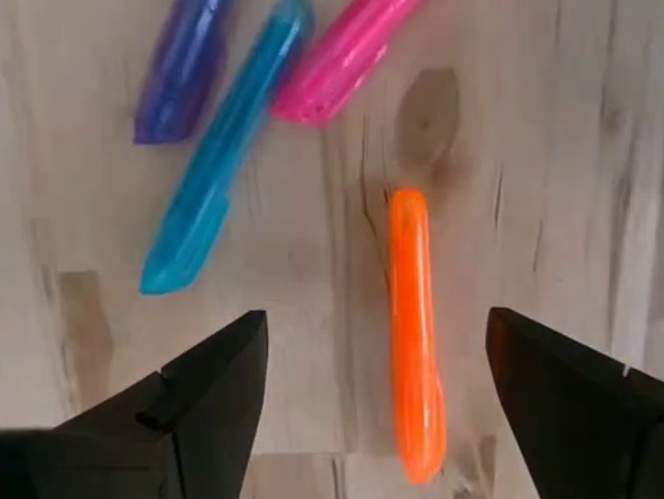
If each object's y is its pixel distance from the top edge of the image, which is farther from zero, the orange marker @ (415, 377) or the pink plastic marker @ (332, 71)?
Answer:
the orange marker
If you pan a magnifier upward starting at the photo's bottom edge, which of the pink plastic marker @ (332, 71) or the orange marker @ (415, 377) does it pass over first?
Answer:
the orange marker
